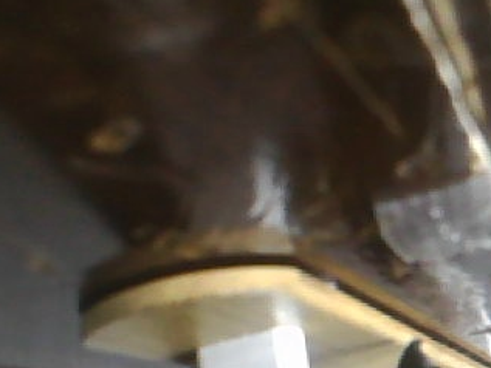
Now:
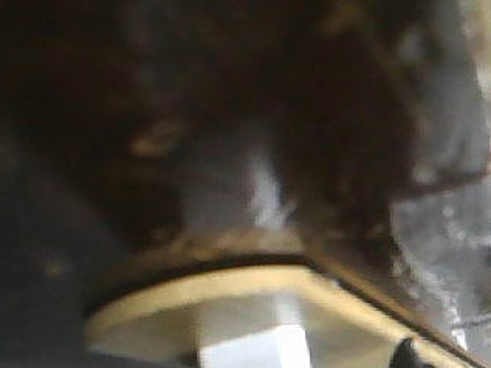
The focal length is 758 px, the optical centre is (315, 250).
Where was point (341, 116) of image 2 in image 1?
moved
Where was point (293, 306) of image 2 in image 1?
moved
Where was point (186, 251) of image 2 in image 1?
moved
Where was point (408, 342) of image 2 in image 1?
moved
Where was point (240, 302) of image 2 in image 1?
moved
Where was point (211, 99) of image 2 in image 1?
moved
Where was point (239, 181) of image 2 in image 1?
moved
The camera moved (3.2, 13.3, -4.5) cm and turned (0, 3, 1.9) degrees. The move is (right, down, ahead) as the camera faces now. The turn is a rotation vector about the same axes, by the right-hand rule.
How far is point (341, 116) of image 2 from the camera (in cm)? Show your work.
In image 1: it moved, so can't triangulate
Estimated depth: about 7.1 cm
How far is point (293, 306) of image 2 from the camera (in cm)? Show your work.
In image 1: it moved, so can't triangulate
Estimated depth: about 9.8 cm
